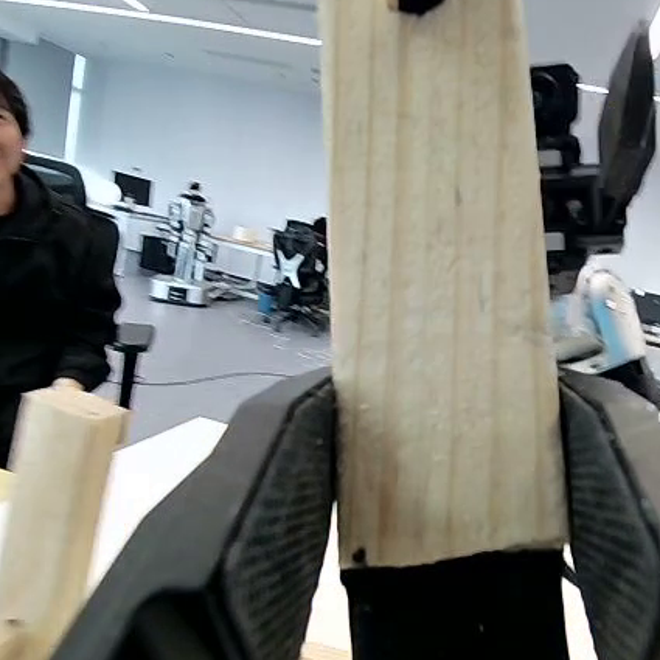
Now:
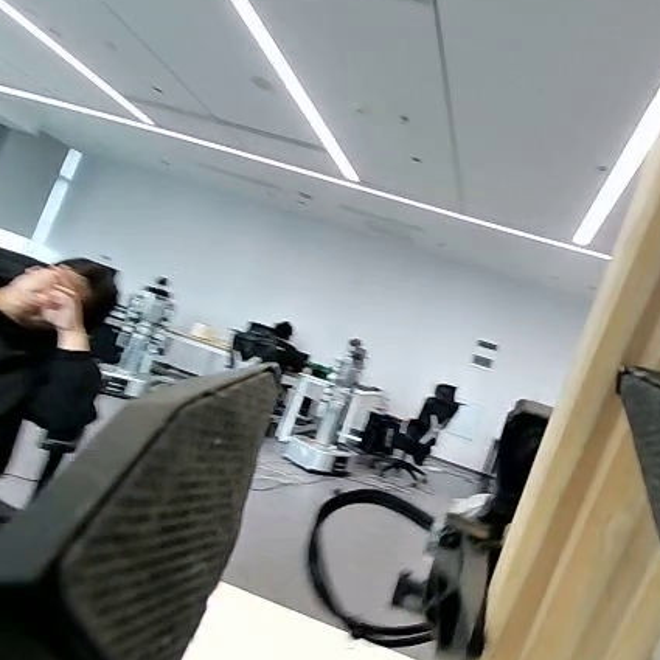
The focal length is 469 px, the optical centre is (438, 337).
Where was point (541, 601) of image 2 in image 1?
moved
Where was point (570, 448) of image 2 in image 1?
moved
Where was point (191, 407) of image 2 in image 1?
on the gripper
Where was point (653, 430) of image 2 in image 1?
on the gripper
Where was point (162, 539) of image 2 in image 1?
on the gripper
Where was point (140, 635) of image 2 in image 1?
on the gripper
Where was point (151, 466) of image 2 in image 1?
on the gripper
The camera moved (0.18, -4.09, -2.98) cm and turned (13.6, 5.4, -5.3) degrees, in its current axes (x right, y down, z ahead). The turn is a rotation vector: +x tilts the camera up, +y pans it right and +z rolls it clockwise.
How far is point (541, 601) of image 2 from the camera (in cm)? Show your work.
In image 1: it moved, so can't triangulate
Depth by eye: about 12.2 cm
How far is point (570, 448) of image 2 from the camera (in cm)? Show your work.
In image 1: it moved, so can't triangulate
Depth by eye: about 11.1 cm
